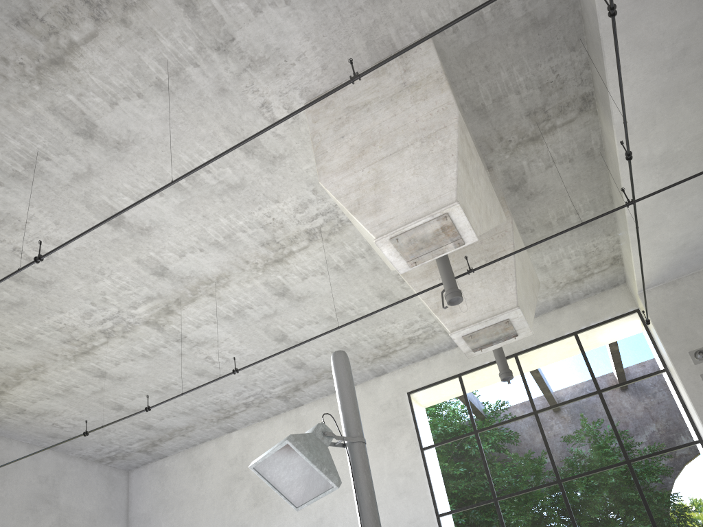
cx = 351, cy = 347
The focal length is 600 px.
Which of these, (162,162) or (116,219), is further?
(116,219)

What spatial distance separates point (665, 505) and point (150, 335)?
887 inches

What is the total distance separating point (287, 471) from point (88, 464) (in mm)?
7717

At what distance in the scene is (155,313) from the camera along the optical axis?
40.4ft

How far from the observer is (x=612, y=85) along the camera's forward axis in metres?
8.25

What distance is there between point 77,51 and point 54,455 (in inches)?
504

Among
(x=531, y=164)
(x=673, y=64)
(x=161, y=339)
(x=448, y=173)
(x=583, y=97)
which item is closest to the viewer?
(x=448, y=173)

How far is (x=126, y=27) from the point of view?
722 centimetres

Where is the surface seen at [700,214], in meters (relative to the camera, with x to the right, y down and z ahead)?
(6.49, -2.47, 11.21)

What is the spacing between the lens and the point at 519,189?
35.7 feet

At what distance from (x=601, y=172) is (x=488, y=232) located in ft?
9.26

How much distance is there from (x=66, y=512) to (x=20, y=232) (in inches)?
386

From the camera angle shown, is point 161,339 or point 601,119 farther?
point 161,339

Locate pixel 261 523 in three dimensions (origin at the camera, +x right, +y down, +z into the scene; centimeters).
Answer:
(-246, 480, 1645)

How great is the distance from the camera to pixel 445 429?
30.4 metres

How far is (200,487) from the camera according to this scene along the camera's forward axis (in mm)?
17873

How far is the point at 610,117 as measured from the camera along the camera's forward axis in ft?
29.1

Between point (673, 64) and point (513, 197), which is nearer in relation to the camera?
point (673, 64)

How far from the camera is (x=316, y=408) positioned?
17071 mm

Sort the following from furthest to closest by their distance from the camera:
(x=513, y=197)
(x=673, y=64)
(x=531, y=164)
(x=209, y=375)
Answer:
(x=209, y=375) > (x=513, y=197) > (x=531, y=164) > (x=673, y=64)

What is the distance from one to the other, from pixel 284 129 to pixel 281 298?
14.2ft

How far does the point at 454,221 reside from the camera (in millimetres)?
6908

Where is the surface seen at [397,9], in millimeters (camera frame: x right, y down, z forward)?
(584, -4260, 7594)
